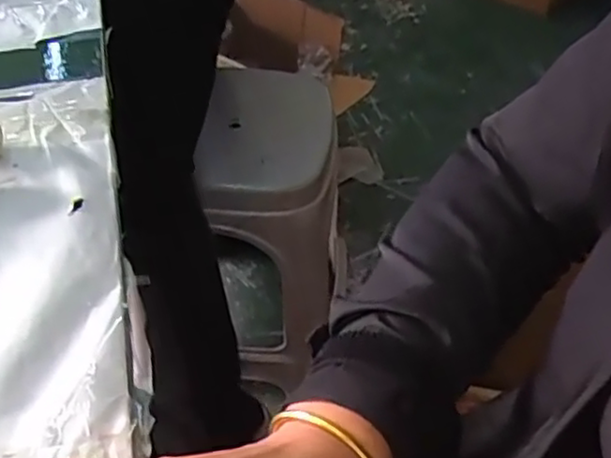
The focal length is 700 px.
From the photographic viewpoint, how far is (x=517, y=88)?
6.571 feet

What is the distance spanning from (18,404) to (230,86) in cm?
75.5

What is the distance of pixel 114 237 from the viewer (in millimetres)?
427

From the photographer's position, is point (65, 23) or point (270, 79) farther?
point (270, 79)

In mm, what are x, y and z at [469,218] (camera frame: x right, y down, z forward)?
(85, -5, 375)

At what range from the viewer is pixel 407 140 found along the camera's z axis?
181.3cm

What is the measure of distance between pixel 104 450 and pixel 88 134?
256 mm

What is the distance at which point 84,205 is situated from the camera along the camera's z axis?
1.452 ft

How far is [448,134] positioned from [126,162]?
122.6cm

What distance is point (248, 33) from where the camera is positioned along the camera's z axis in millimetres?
1389

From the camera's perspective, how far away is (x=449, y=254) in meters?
0.360

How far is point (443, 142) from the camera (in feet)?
6.105

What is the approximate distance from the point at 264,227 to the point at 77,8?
388mm

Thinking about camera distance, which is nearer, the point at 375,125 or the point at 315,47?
the point at 315,47

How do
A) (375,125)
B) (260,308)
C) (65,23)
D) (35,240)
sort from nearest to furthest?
(35,240) < (65,23) < (260,308) < (375,125)

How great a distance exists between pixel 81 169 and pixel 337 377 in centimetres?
24.9

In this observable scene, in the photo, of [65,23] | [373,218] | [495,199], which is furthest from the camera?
[373,218]

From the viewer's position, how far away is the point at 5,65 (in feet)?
1.901

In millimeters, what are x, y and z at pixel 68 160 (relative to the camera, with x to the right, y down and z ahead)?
(-166, -48, 479)

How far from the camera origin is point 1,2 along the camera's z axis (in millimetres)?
630

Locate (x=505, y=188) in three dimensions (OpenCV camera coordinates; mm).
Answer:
(103, -21, 375)

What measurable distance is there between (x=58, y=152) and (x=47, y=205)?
5.8cm

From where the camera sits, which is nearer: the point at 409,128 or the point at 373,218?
the point at 373,218
